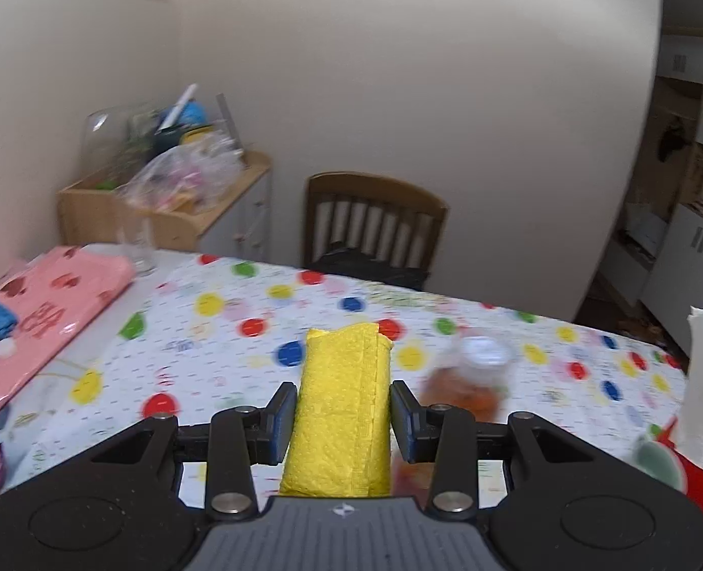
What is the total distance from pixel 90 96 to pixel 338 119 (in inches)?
27.49

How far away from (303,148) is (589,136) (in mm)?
946

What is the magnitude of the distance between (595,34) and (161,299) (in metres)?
1.397

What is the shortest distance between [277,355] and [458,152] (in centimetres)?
91.4

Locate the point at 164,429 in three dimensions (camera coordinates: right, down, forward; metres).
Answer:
(-0.047, 0.035, 0.082)

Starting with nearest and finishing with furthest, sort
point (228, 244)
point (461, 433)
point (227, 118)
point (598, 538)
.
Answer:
point (598, 538)
point (461, 433)
point (228, 244)
point (227, 118)

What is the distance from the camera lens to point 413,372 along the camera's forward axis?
0.454m

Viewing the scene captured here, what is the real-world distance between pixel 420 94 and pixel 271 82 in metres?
0.441

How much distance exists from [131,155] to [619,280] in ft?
10.041

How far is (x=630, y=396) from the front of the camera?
0.457 meters

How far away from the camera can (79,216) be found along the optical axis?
59.4cm

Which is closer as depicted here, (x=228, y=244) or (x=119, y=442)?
(x=119, y=442)

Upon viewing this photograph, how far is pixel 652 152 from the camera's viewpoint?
6.957ft

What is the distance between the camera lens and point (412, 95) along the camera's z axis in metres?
1.010

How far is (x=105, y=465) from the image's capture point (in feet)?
0.191

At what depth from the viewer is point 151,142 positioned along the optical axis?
0.765m

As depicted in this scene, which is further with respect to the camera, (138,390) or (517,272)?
(517,272)

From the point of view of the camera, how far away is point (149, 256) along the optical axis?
55.3 cm

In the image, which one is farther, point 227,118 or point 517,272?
point 517,272

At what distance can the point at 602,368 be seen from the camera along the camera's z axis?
0.508m

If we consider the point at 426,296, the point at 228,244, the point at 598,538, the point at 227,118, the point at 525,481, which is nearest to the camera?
the point at 598,538

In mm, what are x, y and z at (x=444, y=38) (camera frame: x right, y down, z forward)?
(272, -721, 913)

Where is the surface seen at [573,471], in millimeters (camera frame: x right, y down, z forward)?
(45, 37, 60)
